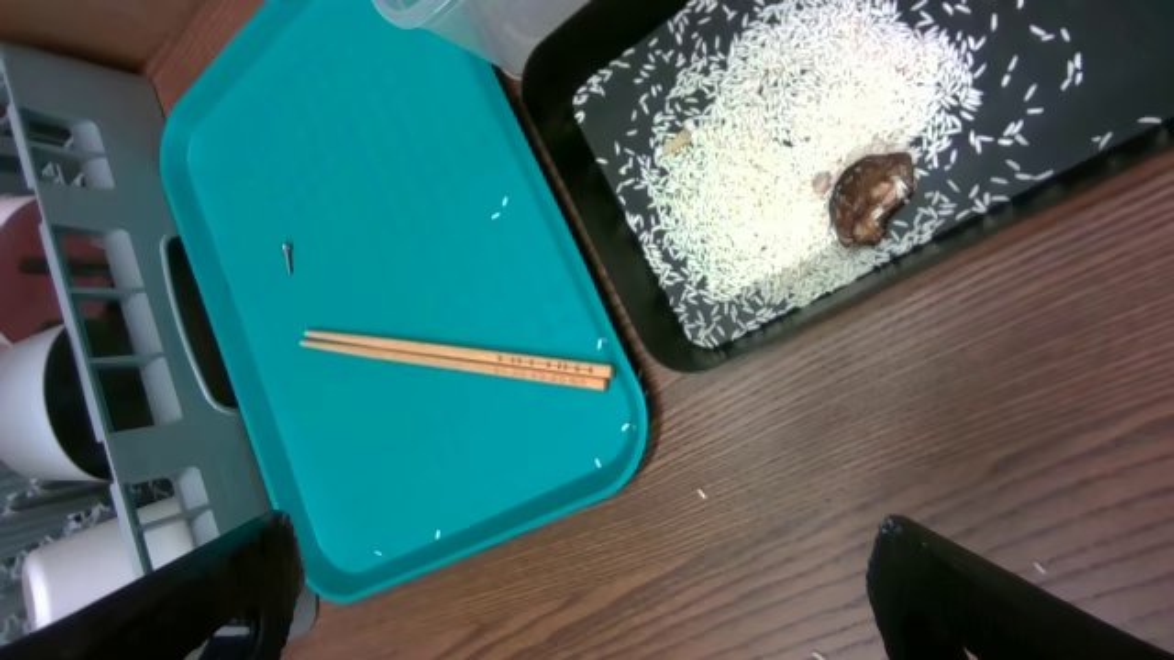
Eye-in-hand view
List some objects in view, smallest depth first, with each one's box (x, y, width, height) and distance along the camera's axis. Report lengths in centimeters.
1. black tray: [523, 0, 651, 370]; 23.3 cm
2. wooden chopstick: [305, 330, 310, 50]; 34.6 cm
3. white cup: [22, 497, 172, 132]; 36.5 cm
4. teal plastic tray: [161, 0, 487, 601]; 42.1 cm
5. gray plastic dish rack: [0, 44, 271, 532]; 45.3 cm

